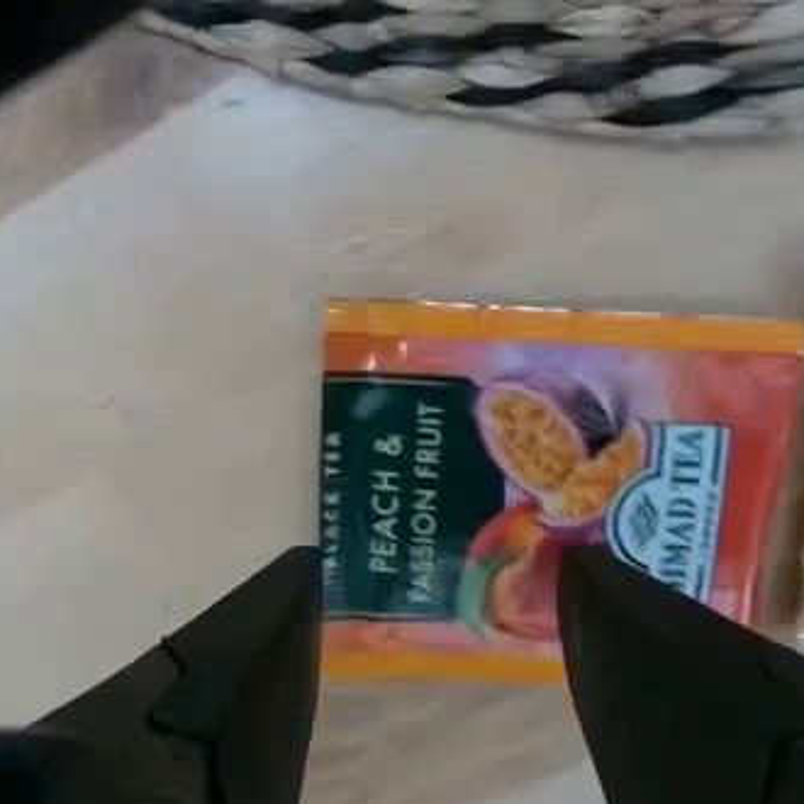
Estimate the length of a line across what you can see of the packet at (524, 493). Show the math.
Physical span: about 7.5 cm
Edge pixels: (323, 489), (773, 499)
Apparent span = sqrt((773 - 323)^2 + (499 - 489)^2) = 450 px
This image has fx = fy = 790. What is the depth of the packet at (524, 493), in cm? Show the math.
Depth = focal length * physical span / apparent span = 790 * 7.5 / 450 = 13.2 cm
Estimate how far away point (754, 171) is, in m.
0.119
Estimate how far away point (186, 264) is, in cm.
12.8
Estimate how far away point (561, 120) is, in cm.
11.8
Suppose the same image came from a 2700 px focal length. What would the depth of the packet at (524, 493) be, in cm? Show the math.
Depth = focal length * physical span / apparent span = 2700 * 7.5 / 450 = 45.0 cm
